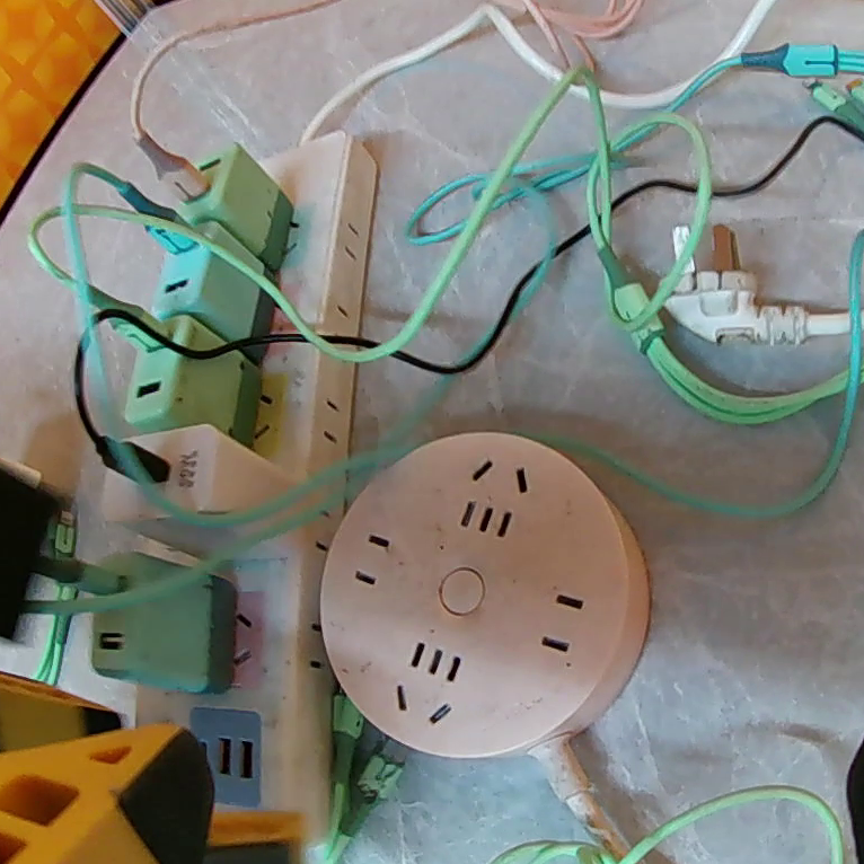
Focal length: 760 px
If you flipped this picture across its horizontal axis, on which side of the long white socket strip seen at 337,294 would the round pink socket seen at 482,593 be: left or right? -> right
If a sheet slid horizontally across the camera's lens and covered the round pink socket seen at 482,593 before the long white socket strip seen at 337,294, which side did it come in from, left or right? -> right
